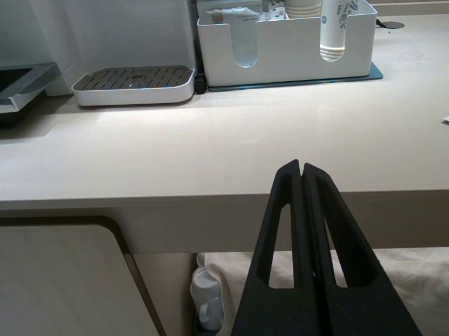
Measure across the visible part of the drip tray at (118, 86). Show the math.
True size ≈ 18.9 cm
Edges: (72, 88), (191, 83)
Size in pixels = √((191 − 72)² + (88 − 83)²) = 119 px
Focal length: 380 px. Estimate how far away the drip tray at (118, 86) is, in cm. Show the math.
Distance = focal length × true size ÷ size in pixels = 380 × 18.9 ÷ 119 = 60.4 cm
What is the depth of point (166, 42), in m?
0.62
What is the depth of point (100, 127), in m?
0.54
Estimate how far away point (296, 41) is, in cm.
58.6
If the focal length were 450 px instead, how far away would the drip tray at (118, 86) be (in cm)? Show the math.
Distance = focal length × true size ÷ size in pixels = 450 × 18.9 ÷ 119 = 71.5 cm
